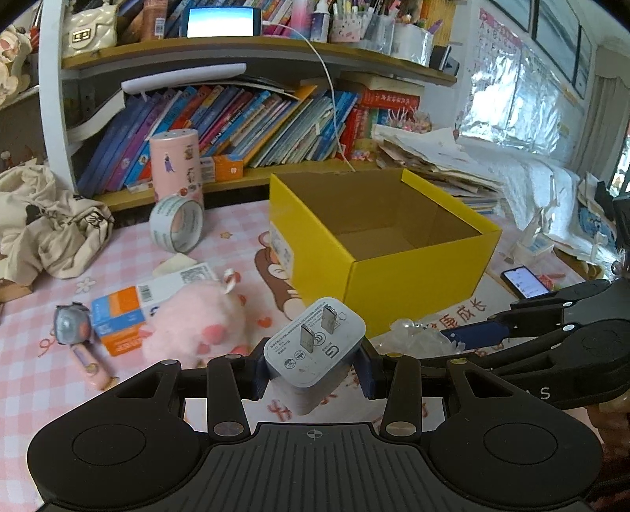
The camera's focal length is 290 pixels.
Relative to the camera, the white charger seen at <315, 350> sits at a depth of 11.3 cm.
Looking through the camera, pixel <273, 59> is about 55.4 cm away.
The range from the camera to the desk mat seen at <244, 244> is 44.8 cm.
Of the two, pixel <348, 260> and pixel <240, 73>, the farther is pixel <240, 73>.
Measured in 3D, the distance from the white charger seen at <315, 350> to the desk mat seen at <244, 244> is 36.1 cm.
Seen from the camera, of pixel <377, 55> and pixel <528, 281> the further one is pixel <377, 55>.
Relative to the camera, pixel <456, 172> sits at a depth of 53.6 cm.
